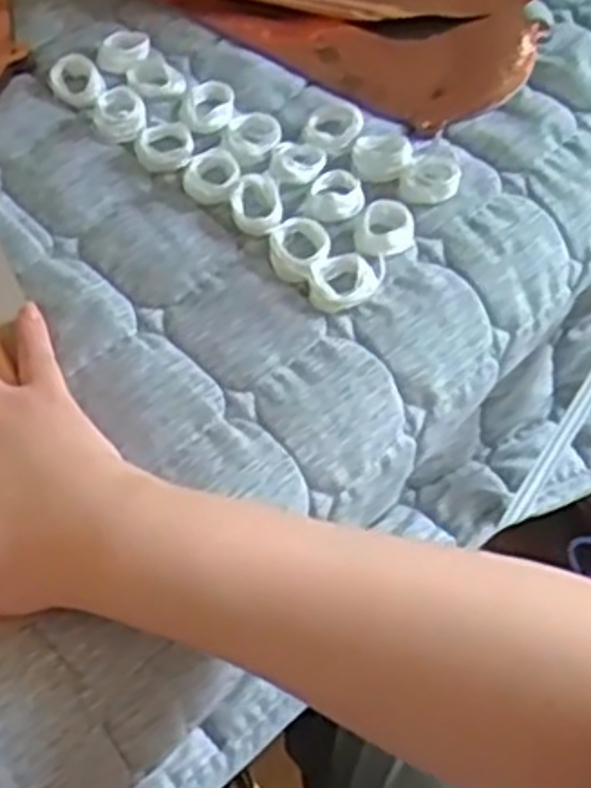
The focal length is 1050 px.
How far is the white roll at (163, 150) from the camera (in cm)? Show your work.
Edges: (133, 147), (194, 147)
True size ≈ 3.2 cm
Apparent size = 194 - 133 = 61 px
Depth = focal length × true size / apparent size = 1050 × 3.2 / 61 = 55.1 cm
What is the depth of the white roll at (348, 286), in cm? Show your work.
Edges: (307, 283), (380, 283)
True size ≈ 3.5 cm
Apparent size = 380 - 307 = 73 px
Depth = focal length × true size / apparent size = 1050 × 3.5 / 73 = 50.3 cm
